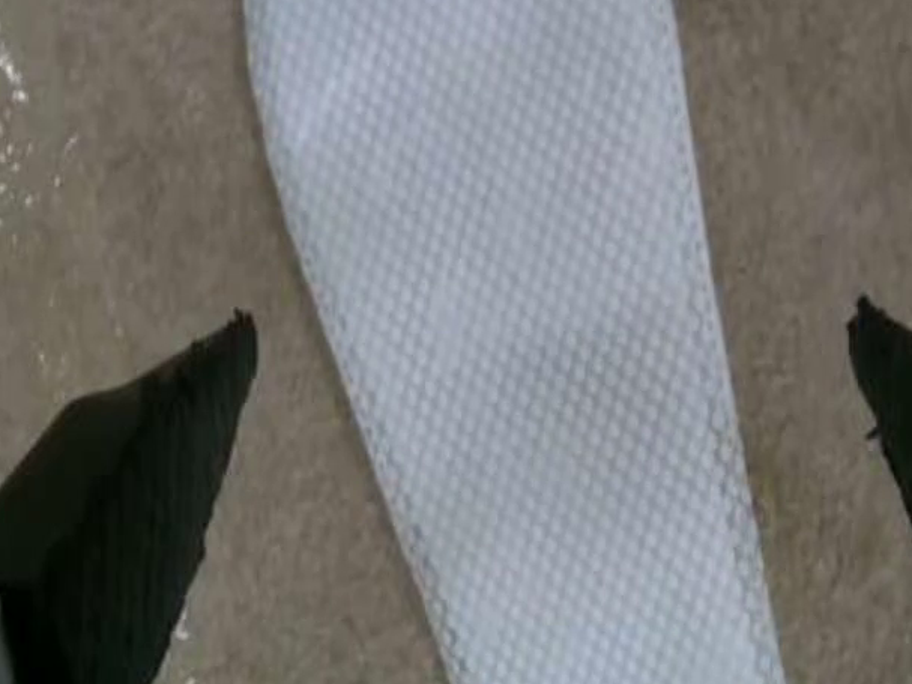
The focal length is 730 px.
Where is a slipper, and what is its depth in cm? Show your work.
Location: (498, 254)
Edges: (330, 346), (712, 280)
Size in pixels = √((712 - 330)² + (346 - 280)²) = 388 px
Actual size ≈ 10.6 cm
Depth = focal length × actual size / size in pixels = 730 × 10.6 / 388 = 19.9 cm
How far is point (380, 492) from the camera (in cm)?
20.9
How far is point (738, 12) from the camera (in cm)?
20.6
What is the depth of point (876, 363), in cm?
11.2
